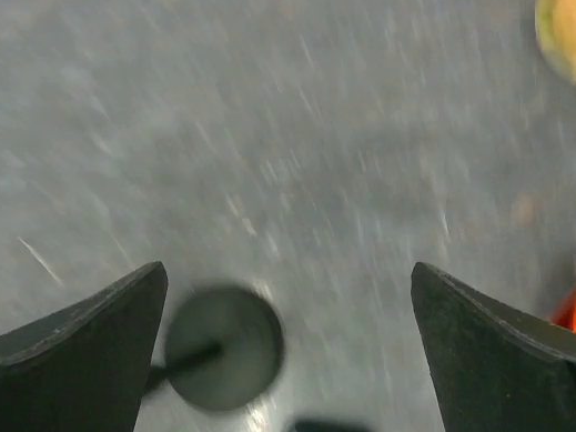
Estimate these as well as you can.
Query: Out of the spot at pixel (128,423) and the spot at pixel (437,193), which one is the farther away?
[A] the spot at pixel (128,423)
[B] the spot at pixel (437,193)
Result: B
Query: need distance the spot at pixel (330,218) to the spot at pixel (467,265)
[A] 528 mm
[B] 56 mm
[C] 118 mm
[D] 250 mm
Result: C
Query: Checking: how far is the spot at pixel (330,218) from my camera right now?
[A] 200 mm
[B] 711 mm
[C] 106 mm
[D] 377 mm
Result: D
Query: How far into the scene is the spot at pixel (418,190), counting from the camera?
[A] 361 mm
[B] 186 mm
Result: A
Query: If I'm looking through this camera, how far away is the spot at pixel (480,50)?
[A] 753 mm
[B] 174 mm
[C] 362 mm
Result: C
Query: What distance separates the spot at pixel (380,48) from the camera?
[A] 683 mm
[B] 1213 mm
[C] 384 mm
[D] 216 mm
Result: C
